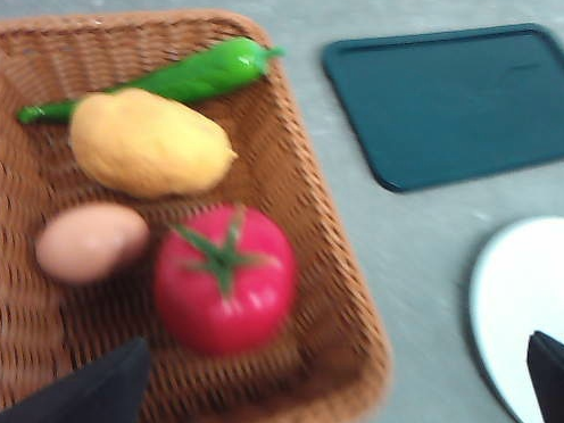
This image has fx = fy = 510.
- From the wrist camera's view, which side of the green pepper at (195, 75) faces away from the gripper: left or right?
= left
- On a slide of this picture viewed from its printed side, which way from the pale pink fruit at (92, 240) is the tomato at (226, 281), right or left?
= right
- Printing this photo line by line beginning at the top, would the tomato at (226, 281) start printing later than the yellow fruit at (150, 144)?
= yes
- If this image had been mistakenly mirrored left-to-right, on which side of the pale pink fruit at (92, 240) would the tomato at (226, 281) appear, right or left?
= left
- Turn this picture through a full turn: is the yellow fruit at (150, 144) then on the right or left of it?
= left
